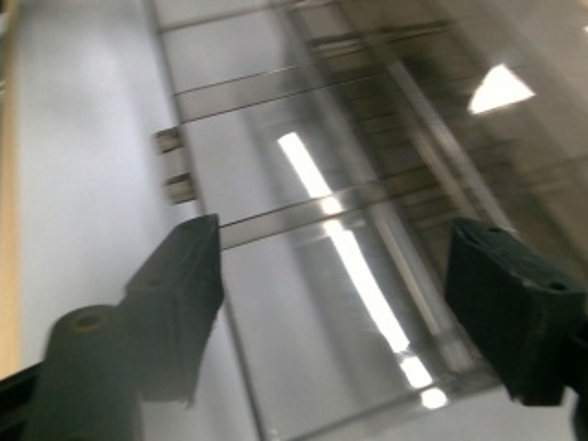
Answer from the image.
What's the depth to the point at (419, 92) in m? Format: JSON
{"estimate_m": 0.304}
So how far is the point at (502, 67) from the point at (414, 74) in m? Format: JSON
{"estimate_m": 0.077}
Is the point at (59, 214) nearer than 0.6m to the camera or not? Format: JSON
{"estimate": true}
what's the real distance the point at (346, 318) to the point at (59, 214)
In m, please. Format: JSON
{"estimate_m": 0.180}
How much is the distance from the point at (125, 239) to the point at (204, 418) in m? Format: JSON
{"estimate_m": 0.109}
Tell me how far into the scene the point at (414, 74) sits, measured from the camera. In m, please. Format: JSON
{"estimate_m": 0.314}
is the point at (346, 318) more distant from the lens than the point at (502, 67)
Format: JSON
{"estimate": false}
